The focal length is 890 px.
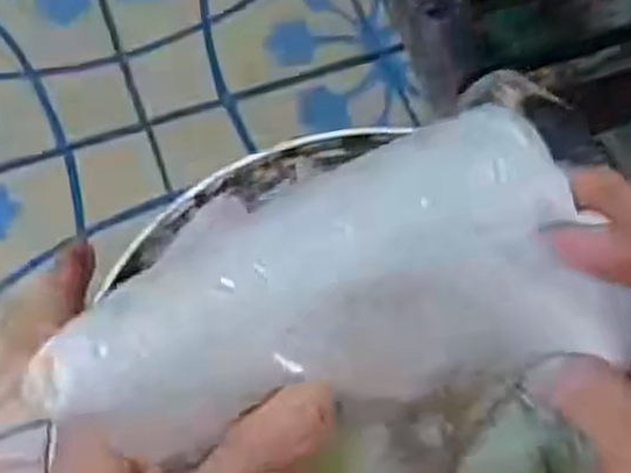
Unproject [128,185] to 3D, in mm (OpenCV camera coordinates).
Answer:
(-179, -49, 842)

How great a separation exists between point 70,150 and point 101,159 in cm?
3.3

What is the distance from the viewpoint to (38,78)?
88.5 centimetres

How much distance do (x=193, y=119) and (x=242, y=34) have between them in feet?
0.362

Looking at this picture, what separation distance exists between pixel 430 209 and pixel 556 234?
38 millimetres

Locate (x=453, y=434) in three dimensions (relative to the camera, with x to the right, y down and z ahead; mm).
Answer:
(48, 68, 315)

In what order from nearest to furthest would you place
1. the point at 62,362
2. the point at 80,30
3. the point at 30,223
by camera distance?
the point at 62,362 → the point at 30,223 → the point at 80,30

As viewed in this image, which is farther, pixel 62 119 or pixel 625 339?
pixel 62 119

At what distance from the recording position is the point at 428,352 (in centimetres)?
28.6

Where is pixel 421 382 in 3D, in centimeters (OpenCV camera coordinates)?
(3.4, 4.7, 29.1)

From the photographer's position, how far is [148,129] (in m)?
0.869

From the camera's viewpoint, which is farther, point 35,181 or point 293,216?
point 35,181

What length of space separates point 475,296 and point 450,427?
57 millimetres

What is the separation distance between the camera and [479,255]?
10.82 inches

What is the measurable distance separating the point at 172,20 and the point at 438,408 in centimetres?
70.6

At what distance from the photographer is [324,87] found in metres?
0.903

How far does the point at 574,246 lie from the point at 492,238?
24 mm

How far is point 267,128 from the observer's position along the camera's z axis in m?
0.896

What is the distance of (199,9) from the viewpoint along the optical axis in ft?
3.049

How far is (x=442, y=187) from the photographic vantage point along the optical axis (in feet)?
0.892

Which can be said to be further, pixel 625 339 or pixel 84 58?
pixel 84 58

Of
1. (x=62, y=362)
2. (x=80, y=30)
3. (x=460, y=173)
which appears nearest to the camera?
(x=62, y=362)

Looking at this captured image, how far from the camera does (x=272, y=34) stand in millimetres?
917
